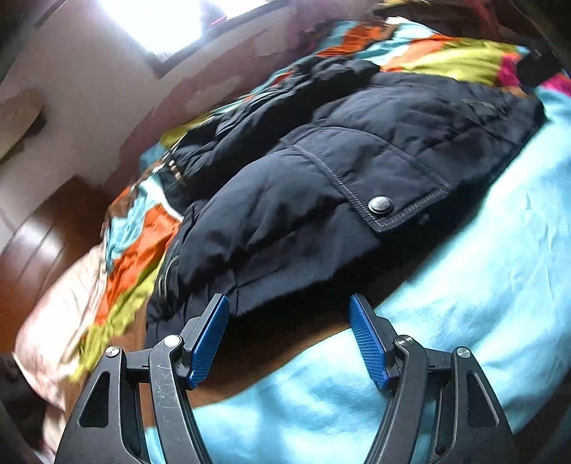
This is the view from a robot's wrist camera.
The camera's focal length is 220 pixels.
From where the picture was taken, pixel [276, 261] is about 133 mm away.
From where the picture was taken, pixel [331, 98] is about 343 mm away.
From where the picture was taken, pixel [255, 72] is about 1041 mm away.
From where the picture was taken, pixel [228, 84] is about 1048 mm away.
